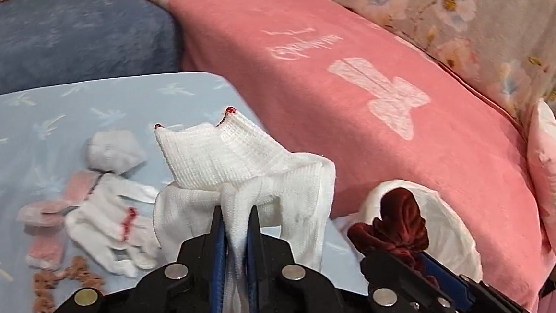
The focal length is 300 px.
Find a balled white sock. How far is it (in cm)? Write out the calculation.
Location: (114, 152)
Edges: (116, 129), (116, 174)
Size in the image = 174 - 129 = 45 px
Real size ~ 4.7 cm
Distance = focal length * real size / size in the image = 300 * 4.7 / 45 = 31.3 cm
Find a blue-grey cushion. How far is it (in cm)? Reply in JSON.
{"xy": [40, 51], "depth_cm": 46.9}
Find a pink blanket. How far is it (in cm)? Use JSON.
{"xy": [352, 75], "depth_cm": 55.7}
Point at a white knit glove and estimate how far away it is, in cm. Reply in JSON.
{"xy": [256, 157], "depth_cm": 13.6}
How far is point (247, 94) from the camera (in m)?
0.606
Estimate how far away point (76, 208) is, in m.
0.259
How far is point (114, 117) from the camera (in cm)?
38.0
